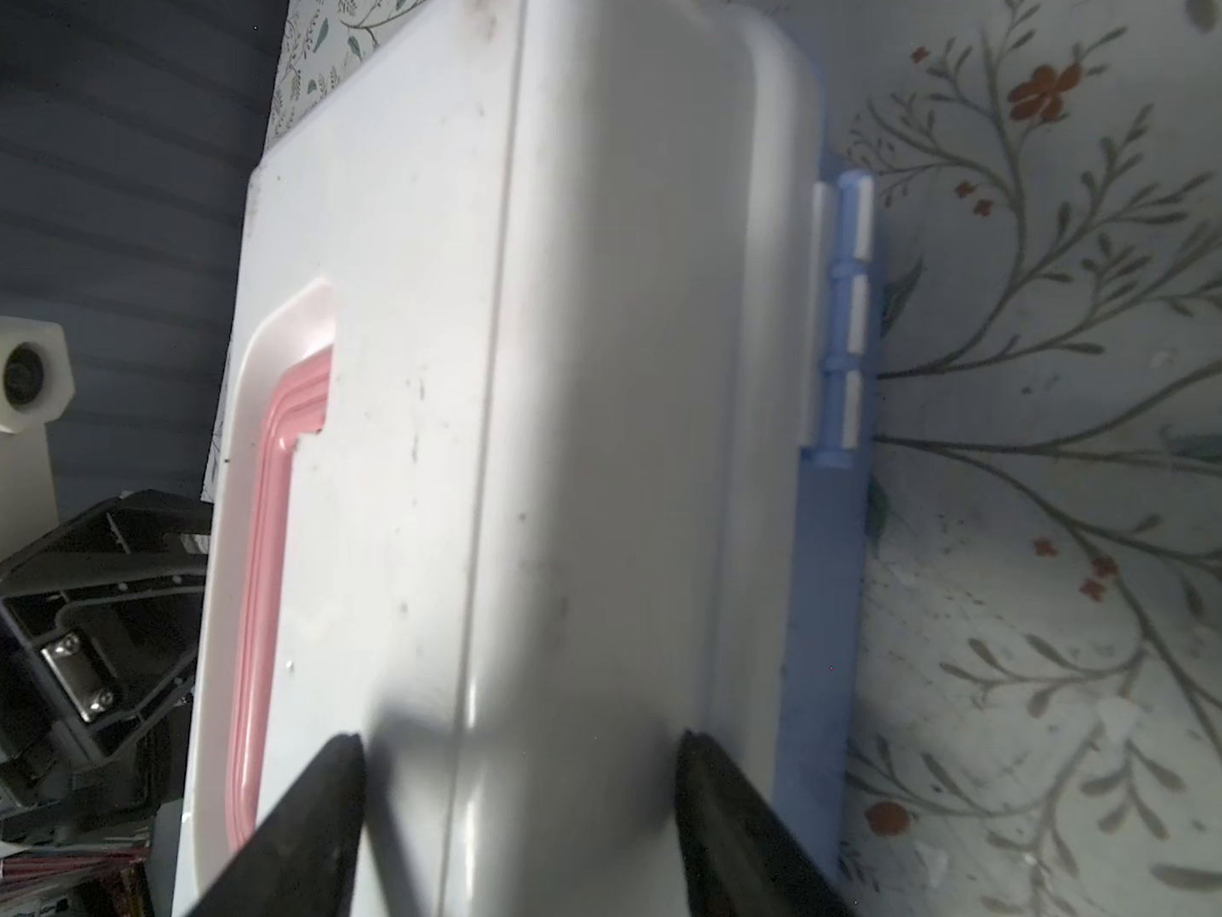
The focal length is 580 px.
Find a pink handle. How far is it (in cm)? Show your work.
Location: (293, 416)
Edges: (226, 816), (304, 360)
Size in the image = sqrt((304 - 226)^2 + (816 - 360)^2) = 463 px
True size: about 11.5 cm
Distance = focal length * true size / size in the image = 580 * 11.5 / 463 = 14.4 cm
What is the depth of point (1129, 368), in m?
0.122
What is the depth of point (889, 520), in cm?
15.3
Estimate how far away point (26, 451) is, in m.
0.207
